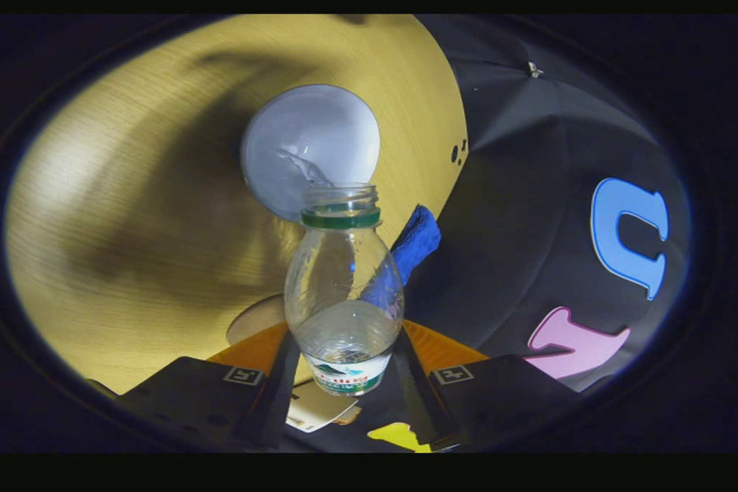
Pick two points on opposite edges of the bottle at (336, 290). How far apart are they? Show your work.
Physical span ≈ 6.0 cm
Opposite edges: (284, 290), (402, 290)
Span in the image = 402 − 284 = 118 px
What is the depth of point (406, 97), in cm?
21.5
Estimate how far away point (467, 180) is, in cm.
50.4
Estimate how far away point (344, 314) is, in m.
0.099
